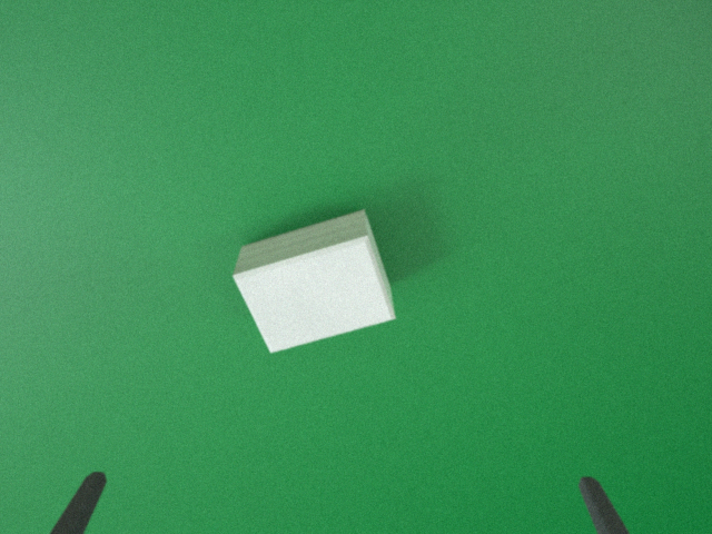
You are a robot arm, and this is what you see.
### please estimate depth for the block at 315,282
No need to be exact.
Roughly 16 cm.

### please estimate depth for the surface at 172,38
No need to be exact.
Roughly 15 cm.

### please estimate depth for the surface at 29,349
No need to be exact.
Roughly 20 cm.

